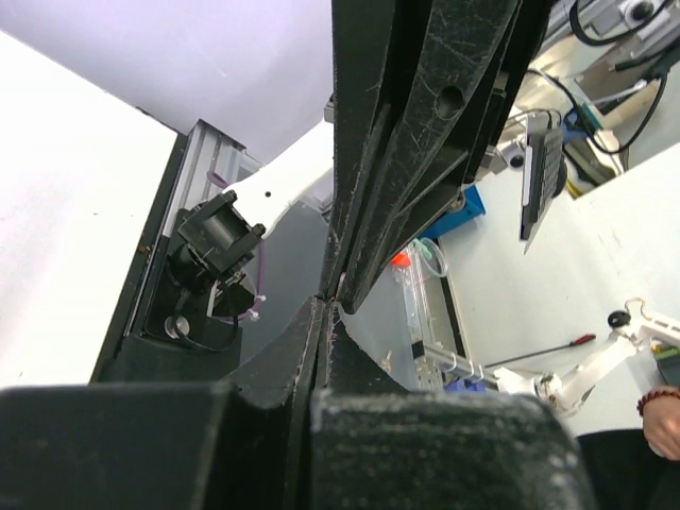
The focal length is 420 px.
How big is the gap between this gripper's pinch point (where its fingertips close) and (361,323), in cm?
61.2

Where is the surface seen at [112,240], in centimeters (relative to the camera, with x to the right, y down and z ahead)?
(-27.2, -2.3, 50.0)

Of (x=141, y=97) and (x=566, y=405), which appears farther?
(x=566, y=405)

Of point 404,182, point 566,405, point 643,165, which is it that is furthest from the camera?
point 643,165

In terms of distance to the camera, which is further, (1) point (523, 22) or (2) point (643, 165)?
(2) point (643, 165)

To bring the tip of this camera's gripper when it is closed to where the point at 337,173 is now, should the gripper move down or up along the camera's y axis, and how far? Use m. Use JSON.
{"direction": "up", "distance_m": 0.047}

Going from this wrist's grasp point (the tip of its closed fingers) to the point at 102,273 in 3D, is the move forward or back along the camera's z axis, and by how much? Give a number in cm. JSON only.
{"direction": "forward", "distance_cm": 32.4}

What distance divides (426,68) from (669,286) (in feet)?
7.473

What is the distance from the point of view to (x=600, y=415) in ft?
6.127

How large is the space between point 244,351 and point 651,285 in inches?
81.86

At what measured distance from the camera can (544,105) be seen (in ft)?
2.125

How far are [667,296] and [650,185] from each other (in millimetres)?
592

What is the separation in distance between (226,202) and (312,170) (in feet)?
0.323

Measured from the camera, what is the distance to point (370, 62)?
0.130m

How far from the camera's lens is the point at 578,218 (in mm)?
2292

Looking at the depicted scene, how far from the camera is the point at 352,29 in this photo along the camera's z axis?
12.7cm

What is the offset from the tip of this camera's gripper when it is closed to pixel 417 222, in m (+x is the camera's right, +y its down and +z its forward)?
(0.038, -0.033, 0.026)

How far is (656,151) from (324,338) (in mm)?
2808

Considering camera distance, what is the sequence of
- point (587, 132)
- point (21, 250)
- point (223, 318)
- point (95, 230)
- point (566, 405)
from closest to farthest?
point (21, 250)
point (95, 230)
point (223, 318)
point (566, 405)
point (587, 132)

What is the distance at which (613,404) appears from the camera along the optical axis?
1.845 m

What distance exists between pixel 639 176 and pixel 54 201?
253.3cm

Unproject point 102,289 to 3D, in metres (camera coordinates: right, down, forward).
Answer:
(-0.264, 0.033, 0.465)

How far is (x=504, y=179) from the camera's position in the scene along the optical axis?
9.066 feet

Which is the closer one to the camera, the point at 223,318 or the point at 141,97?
the point at 223,318

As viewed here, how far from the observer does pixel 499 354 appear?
2372 millimetres

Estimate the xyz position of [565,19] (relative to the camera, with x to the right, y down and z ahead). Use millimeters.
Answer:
(306, -322, 553)

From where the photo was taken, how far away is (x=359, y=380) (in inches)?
3.06
